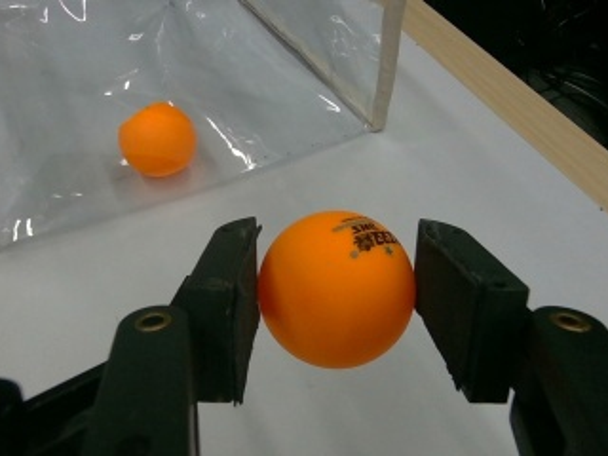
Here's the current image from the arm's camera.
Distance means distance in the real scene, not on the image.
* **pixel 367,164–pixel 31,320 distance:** 7.9 inches
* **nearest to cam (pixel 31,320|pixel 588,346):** Pixel 588,346
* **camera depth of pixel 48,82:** 10.4 inches
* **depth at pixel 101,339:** 7.1 inches
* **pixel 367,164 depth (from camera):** 10.5 inches
